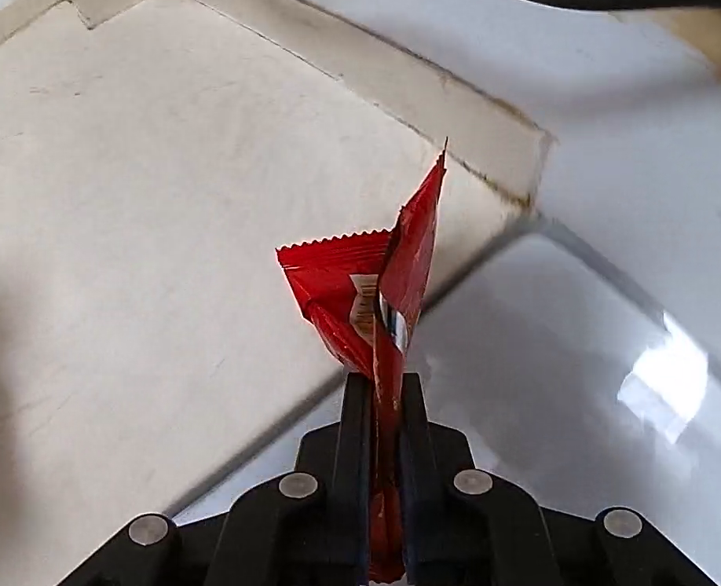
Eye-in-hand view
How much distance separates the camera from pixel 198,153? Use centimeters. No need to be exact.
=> Approx. 20 cm.
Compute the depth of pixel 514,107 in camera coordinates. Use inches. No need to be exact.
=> Approx. 7 in.
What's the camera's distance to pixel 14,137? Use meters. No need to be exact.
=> Approx. 0.24 m.
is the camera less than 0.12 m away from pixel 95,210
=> No.
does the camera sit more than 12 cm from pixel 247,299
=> Yes.
